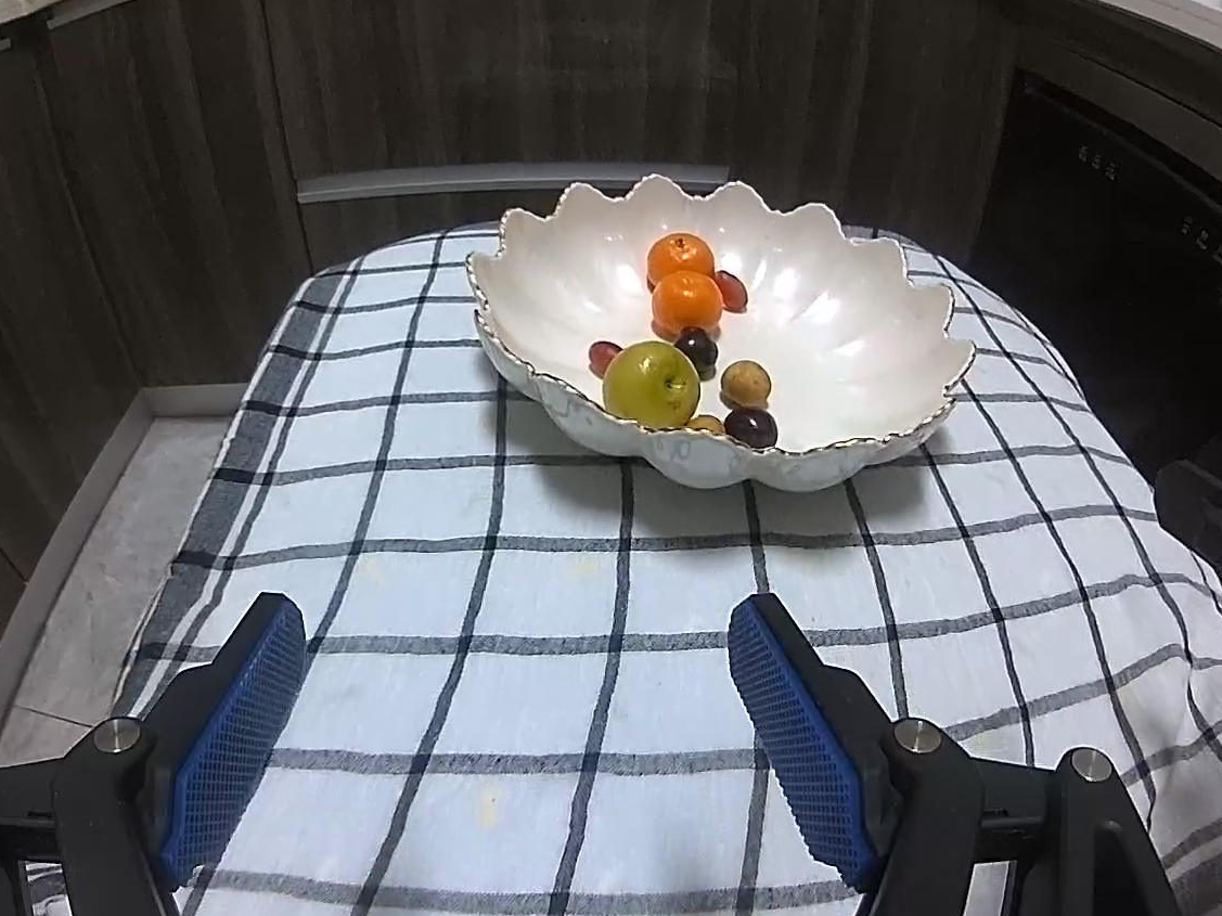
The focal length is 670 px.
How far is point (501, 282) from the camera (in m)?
0.375
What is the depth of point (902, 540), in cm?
27.9
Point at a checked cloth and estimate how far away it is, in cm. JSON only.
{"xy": [514, 855], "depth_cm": 18.7}
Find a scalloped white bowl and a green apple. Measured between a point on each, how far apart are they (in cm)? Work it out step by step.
Scalloped white bowl: at (858, 351), depth ≈ 37.3 cm
Green apple: at (653, 381), depth ≈ 30.5 cm
Offset across the image ≈ 15.0 cm
Depth offset = 37.3 − 30.5 = 6.8 cm
Straight-line distance = √(offset across the image² + depth offset²) = √(15.0² + 6.8²) = 16.5 cm
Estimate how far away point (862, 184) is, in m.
0.790
